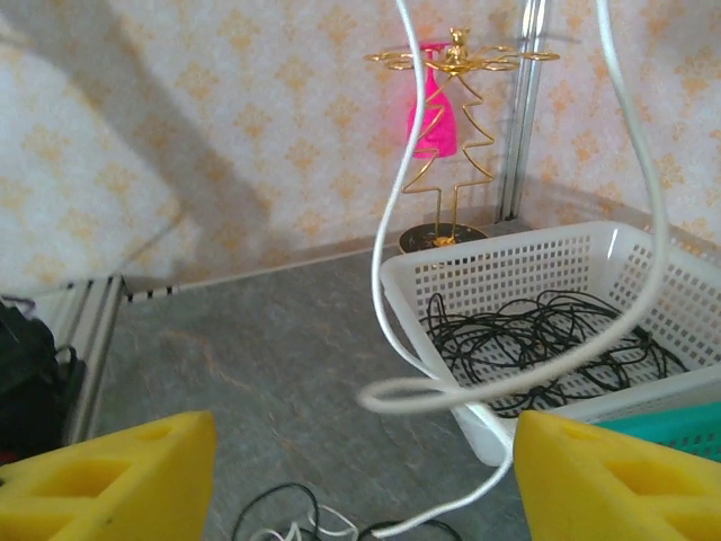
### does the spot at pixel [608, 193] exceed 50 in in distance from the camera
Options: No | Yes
No

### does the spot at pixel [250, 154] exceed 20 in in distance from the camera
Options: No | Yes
Yes

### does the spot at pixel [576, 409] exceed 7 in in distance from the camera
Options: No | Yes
Yes

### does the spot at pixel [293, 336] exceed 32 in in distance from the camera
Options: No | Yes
No

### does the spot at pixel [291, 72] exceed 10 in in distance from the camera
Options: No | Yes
Yes

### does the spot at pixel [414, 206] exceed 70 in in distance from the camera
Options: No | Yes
No

